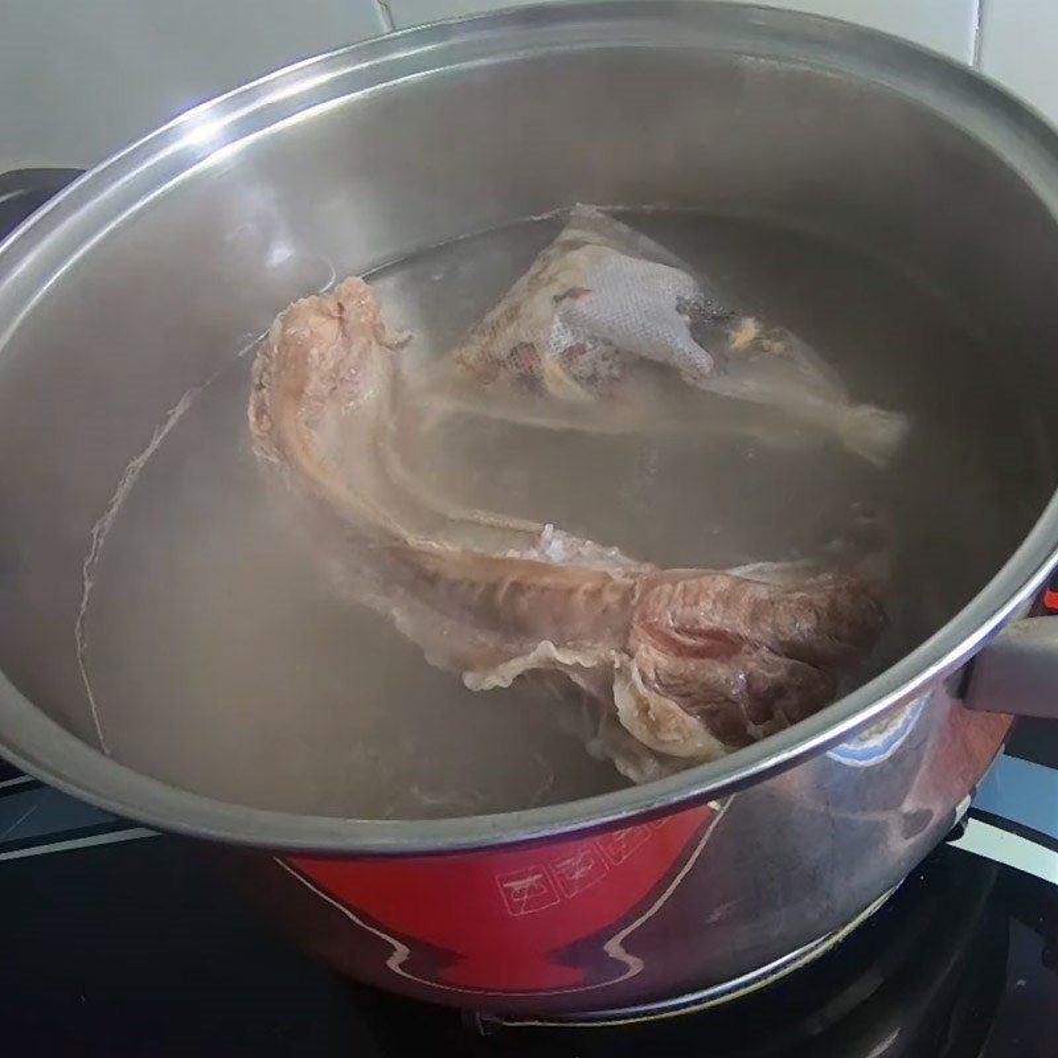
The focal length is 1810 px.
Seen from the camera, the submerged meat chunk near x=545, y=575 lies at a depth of 18.1 in.
